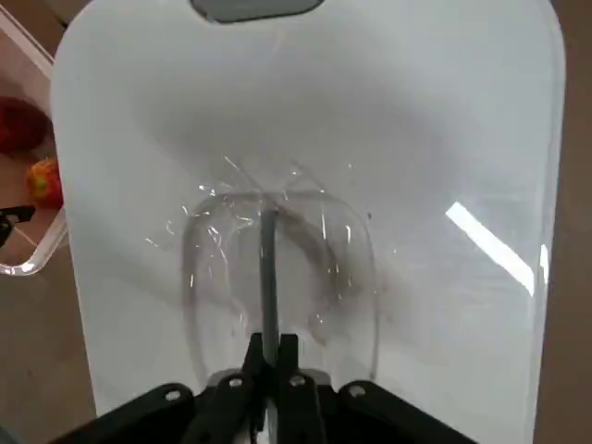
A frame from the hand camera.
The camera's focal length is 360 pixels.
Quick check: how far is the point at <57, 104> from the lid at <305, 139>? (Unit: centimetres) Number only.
11.6
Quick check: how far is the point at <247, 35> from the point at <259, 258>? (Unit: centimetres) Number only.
10.0
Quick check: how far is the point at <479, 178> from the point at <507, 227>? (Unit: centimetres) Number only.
2.5
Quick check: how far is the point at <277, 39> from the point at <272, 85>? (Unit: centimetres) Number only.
1.9
